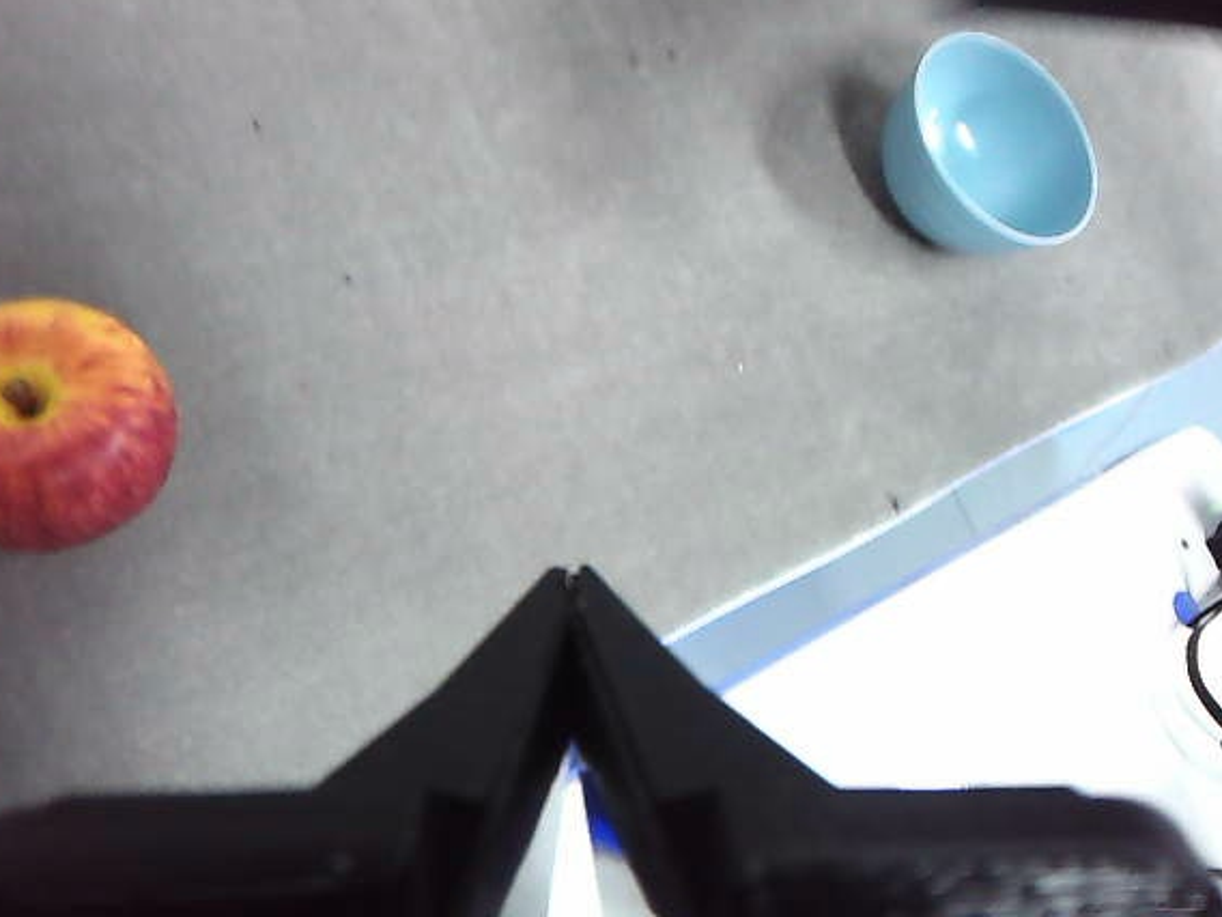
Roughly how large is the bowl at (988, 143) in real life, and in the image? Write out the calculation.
Physical span ≈ 11.8 cm
Edge pixels: (881, 143), (1091, 143)
Span in pixels = 1091 − 881 = 210 px
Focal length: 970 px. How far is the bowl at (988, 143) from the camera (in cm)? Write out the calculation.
Depth = focal length × physical span ÷ span in pixels = 970 × 11.8 ÷ 210 = 54.5 cm
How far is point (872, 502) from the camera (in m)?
0.47
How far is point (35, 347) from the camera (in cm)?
28.6
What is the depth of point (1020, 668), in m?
0.48
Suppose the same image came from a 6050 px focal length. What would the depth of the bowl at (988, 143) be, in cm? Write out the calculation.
Depth = focal length × physical span ÷ span in pixels = 6050 × 11.8 ÷ 210 = 340.0 cm
